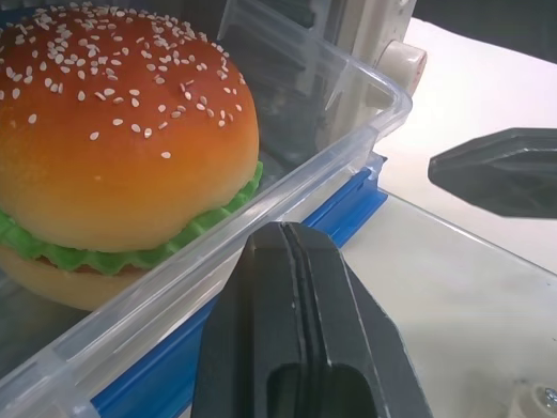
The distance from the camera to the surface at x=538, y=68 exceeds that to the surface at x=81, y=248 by 14.8 inches.
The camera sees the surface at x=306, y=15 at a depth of 8.5 inches.
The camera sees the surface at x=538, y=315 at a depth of 8.3 inches.
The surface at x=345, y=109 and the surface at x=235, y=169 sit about 3.9 inches from each other.
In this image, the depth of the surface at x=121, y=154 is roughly 4.8 inches.
